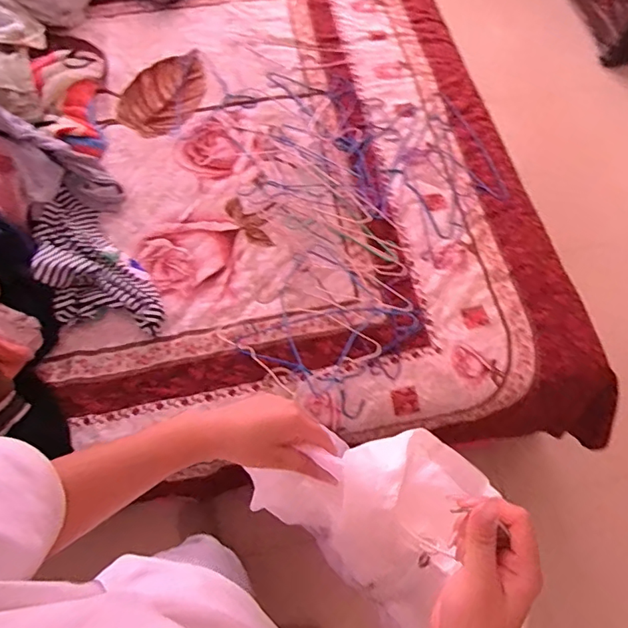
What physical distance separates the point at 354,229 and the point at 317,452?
2.953ft

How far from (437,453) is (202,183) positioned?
40.72 inches

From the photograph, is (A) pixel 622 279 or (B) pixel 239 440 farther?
(A) pixel 622 279

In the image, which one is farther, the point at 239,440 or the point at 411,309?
the point at 411,309

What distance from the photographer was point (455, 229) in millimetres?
1308

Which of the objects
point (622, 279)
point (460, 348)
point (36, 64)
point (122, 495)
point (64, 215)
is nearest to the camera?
point (122, 495)

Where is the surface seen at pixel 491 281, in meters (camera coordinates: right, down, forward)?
(0.434, -0.079, 1.234)

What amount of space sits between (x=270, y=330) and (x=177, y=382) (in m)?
0.241

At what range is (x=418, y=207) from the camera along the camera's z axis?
1.345 metres

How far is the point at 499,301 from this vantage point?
3.958 feet

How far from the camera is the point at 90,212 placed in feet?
4.297

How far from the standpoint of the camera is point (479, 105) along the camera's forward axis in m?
1.547

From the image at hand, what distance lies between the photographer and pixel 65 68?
4.807 ft

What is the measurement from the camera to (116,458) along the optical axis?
447 mm

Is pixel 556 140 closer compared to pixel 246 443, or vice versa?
pixel 246 443

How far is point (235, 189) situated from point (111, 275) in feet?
1.324

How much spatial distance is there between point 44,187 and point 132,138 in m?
0.312

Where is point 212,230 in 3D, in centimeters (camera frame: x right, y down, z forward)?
(-26.2, -21.6, 130.8)

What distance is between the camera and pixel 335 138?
1.440m

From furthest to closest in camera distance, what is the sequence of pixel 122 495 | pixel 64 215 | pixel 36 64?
pixel 36 64
pixel 64 215
pixel 122 495

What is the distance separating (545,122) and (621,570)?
1.880 metres

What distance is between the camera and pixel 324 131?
1.451 m

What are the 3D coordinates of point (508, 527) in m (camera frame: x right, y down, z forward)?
(0.137, 0.151, 0.357)
